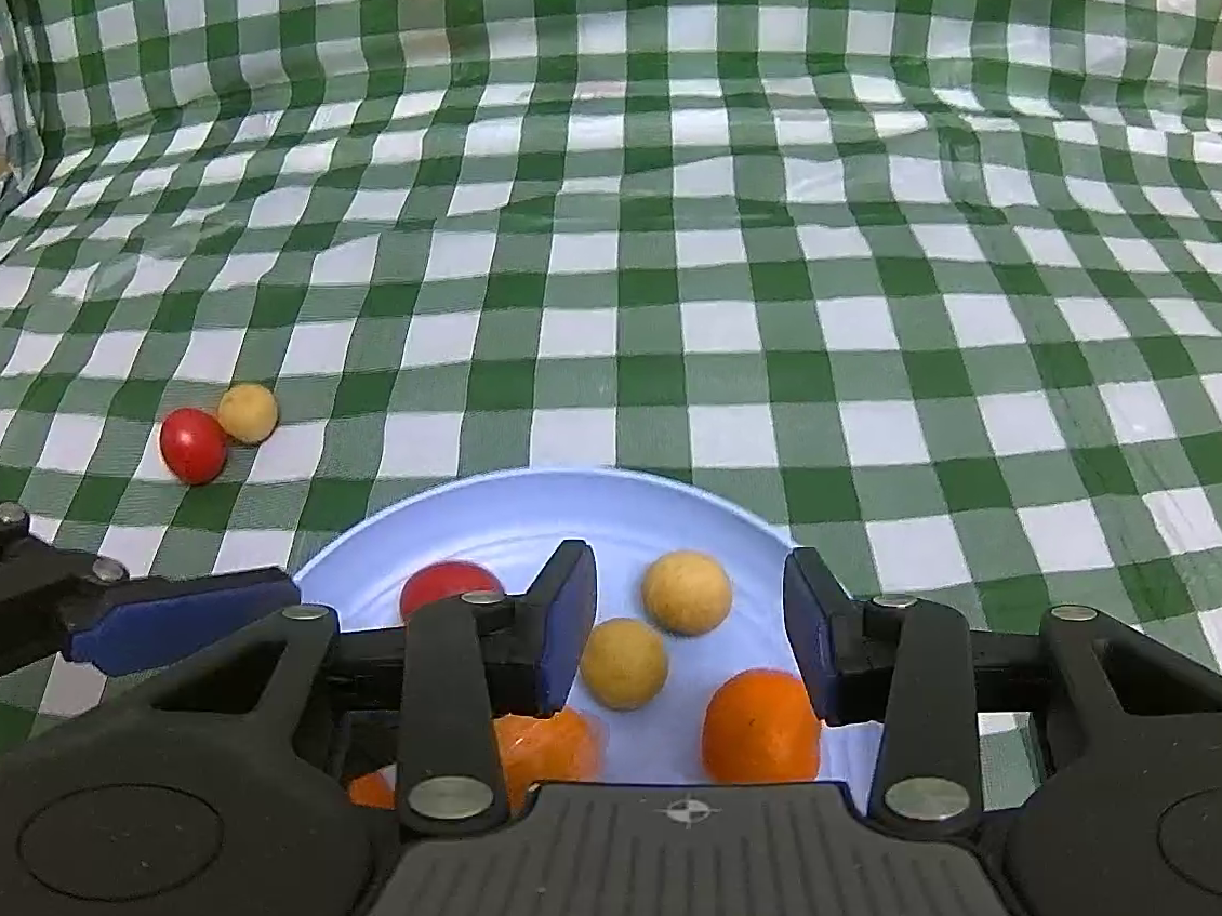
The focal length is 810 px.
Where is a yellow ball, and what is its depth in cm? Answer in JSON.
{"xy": [688, 593], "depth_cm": 23.7}
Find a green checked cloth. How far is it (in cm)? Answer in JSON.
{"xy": [916, 105], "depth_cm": 49.6}
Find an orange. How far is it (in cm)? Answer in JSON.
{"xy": [760, 725], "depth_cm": 19.5}
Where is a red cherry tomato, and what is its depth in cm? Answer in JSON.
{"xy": [189, 436], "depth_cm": 28.1}
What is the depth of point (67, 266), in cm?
37.8
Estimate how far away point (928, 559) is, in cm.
27.3
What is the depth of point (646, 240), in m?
0.40
